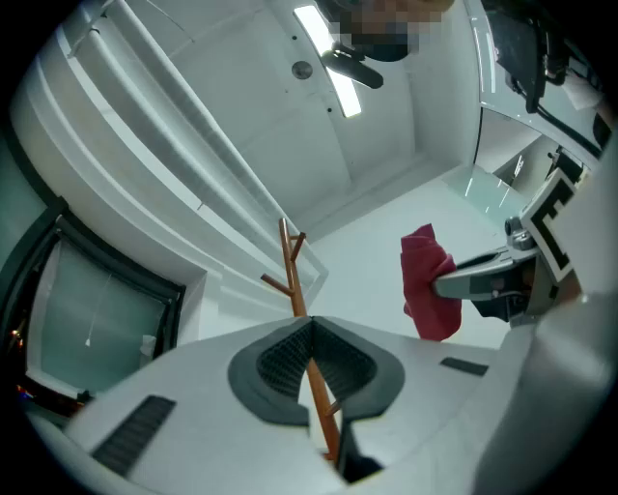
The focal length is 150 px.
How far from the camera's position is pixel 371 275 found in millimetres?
1264

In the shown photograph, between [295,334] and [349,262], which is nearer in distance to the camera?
[295,334]

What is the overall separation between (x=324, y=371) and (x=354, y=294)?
128.0 centimetres

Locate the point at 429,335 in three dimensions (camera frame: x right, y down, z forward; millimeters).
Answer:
(150, 114, 137)

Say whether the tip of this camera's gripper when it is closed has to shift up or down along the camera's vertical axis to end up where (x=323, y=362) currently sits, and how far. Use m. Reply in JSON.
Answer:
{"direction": "down", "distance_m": 0.027}

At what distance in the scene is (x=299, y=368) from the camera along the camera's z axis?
8.4cm

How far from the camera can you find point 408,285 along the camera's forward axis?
0.160 meters

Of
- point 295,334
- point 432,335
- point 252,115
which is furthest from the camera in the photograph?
point 252,115

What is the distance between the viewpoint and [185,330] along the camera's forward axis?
1.731 ft

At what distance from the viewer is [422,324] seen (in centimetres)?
14.6

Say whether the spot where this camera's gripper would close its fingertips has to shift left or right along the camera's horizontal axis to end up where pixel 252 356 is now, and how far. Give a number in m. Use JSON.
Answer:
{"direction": "left", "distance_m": 0.034}

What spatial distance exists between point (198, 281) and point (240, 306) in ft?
1.054

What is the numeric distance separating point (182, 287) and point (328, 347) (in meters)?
0.971

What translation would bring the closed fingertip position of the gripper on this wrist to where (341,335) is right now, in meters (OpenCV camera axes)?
(0.009, -0.002, -0.036)

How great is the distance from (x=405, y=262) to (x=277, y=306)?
123.8 centimetres

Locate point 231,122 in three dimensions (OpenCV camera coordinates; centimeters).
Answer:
(-70.9, -110.4, 96.4)

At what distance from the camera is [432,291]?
0.144m

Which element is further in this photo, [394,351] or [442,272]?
[442,272]

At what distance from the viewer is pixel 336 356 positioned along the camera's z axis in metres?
0.074

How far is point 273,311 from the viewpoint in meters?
1.133

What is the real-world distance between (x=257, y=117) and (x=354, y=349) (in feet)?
5.286

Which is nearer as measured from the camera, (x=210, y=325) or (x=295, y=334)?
(x=295, y=334)

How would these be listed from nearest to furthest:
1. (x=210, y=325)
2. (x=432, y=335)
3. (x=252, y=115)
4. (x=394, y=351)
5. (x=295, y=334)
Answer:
(x=394, y=351) < (x=295, y=334) < (x=432, y=335) < (x=210, y=325) < (x=252, y=115)

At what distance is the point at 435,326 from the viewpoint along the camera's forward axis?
0.133m

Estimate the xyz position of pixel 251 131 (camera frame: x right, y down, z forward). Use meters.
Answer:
(-0.550, -1.069, 1.086)

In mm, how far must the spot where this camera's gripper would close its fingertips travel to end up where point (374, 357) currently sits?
60

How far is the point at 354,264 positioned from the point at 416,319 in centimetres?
129.0
